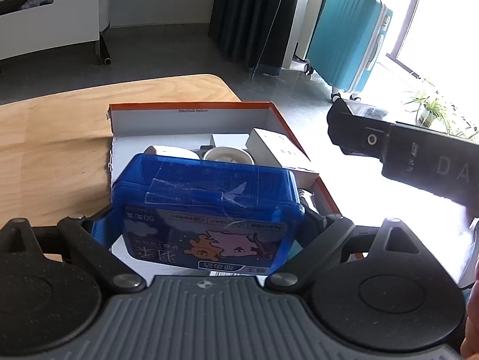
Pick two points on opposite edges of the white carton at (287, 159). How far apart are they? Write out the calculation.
True size ~ 9.3 cm
Edges: (248, 137), (317, 176)
Size in the image = sqrt((317 - 248)**2 + (176 - 137)**2) = 79 px
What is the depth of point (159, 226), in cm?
11.3
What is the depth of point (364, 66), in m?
1.160
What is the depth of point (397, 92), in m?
1.674
